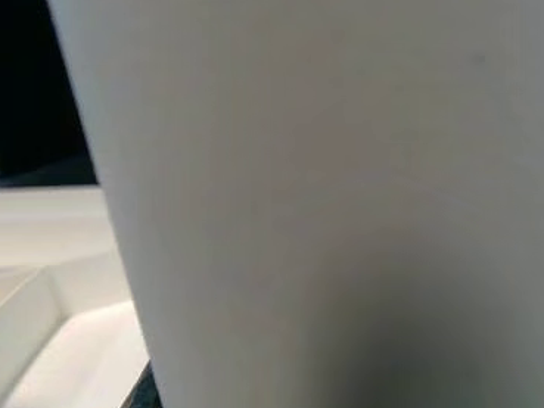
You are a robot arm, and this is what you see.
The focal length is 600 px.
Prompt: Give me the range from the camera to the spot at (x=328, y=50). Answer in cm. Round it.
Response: Approx. 4 cm

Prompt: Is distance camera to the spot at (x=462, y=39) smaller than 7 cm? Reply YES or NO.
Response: YES

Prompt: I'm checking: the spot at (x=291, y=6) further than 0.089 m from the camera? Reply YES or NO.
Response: NO

